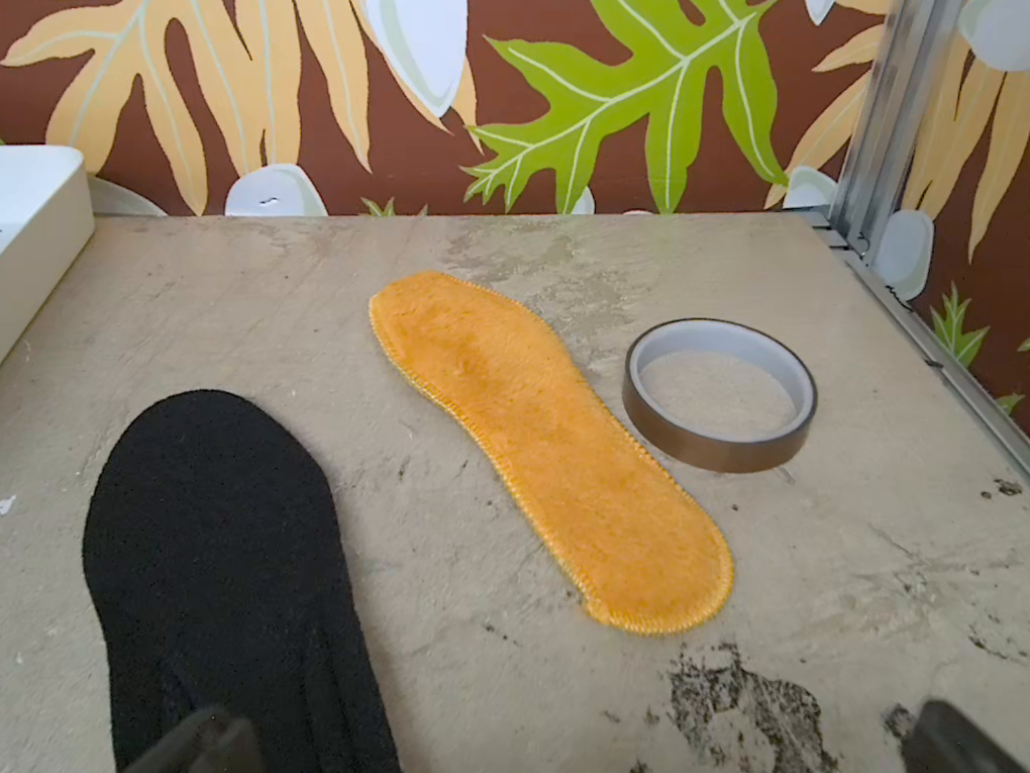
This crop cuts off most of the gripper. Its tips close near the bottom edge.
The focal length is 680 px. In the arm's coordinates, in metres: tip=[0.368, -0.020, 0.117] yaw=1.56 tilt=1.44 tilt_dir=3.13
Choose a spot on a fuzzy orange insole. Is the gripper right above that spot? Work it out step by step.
Fuzzy orange insole: at (636, 541)
Spot straight below the gripper: below the picture
Offset right in the picture ≈ 0.028 m
Offset up in the picture ≈ 0.121 m
Picture right, in the arm's axes = (cos(yaw), sin(yaw)) = (cos(1.56), sin(1.56)) = (0.011, 1.000)
Picture up, in the arm's axes = (-sin(yaw), cos(yaw)) = (-1.000, 0.011)
Move = offset right * picture right + offset up * picture up = 0.028 * (0.011, 1.000) + 0.121 * (-1.000, 0.011) = (-0.121, 0.029) m
Goal = tip + move = (0.368, -0.020) + (-0.121, 0.029) = (0.247, 0.009) m
Distance to move = sqrt((-0.121)^2 + 0.029^2) = 0.124 m
Lined up (within 0.02 m)? 0.124 >= 0.02, so no
